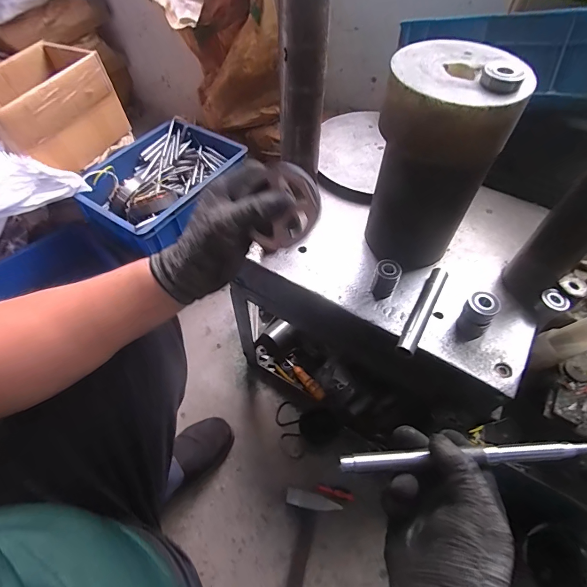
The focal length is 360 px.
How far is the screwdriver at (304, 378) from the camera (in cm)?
88.7
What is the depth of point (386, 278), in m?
0.491
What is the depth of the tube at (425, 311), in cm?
49.0
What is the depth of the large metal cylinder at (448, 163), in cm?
47.3
